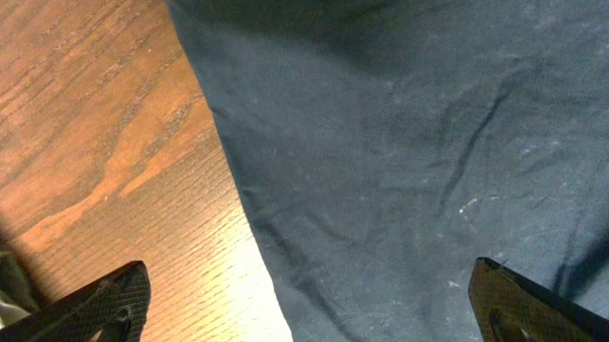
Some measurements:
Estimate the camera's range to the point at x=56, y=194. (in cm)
21.3 centimeters
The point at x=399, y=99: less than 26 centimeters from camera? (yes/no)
Yes
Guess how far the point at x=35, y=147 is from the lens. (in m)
0.205 meters
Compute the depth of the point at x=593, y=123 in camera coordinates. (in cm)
15.1 centimeters
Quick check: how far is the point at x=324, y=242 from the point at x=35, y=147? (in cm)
19.3 centimeters
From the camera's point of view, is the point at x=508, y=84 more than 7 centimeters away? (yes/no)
Yes
